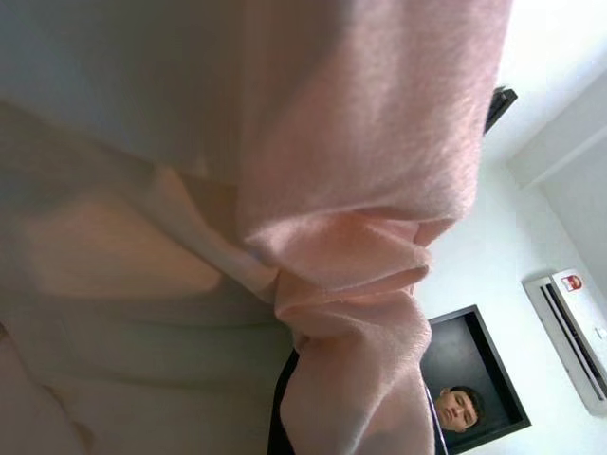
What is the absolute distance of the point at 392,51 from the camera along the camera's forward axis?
13.6 centimetres

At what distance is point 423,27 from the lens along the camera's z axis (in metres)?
0.117

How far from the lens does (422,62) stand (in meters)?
0.124

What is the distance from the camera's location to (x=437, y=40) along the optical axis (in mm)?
118

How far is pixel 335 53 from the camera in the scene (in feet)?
0.399

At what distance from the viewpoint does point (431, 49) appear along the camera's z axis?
0.395 feet
